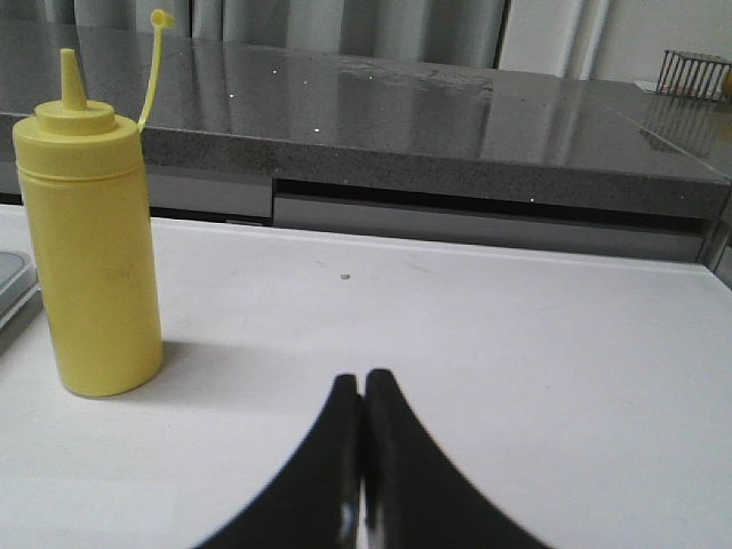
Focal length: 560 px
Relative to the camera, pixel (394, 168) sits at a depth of 55.2 cm.
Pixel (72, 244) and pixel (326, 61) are 80.5 cm apart.
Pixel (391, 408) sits 9.6 cm from the camera.
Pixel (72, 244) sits 28.3 cm from the camera.
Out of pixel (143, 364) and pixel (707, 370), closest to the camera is pixel (143, 364).
